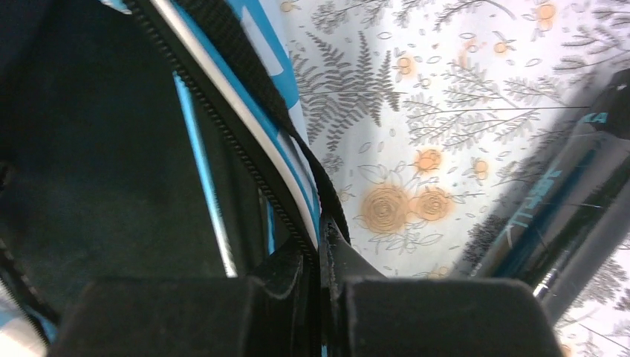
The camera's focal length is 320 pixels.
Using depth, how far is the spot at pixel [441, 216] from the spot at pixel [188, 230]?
Around 0.217 meters, point to point.
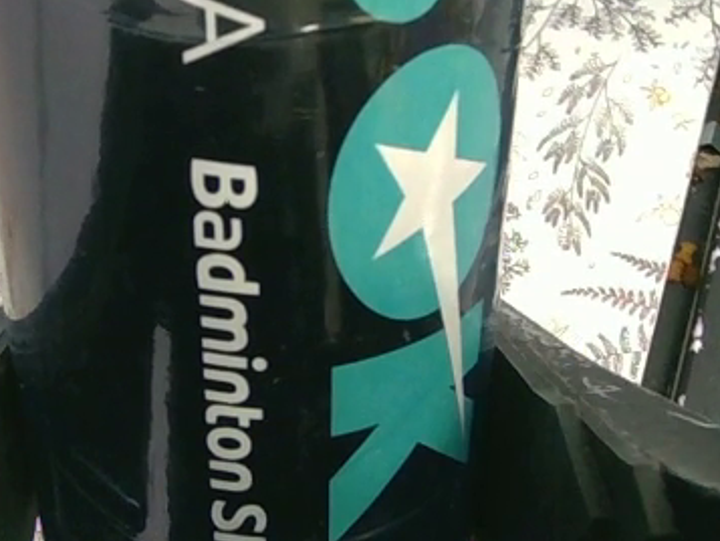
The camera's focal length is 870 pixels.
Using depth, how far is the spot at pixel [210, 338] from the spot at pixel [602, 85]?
Around 0.360 meters, point to point.
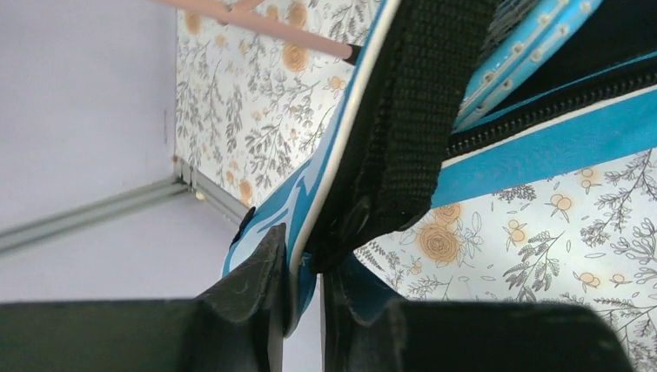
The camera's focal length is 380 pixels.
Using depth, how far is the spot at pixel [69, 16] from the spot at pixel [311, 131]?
Around 0.346 meters, point to point.
